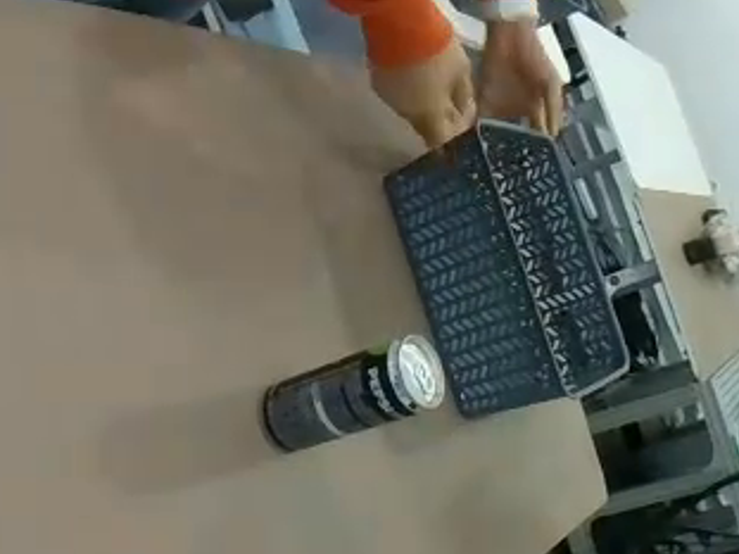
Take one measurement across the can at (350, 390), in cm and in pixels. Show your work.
True size ≈ 5.1 cm
Edge pixels: (340, 361), (364, 428)
Size in the image = √((364 − 340)² + (428 − 361)²) = 71 px
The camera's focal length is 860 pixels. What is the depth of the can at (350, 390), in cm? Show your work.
Depth = focal length × true size ÷ size in the image = 860 × 5.1 ÷ 71 = 61.8 cm
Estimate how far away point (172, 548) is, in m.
0.55
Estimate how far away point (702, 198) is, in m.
3.09
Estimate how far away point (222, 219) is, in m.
0.68
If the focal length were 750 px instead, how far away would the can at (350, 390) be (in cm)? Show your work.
Depth = focal length × true size ÷ size in the image = 750 × 5.1 ÷ 71 = 53.9 cm
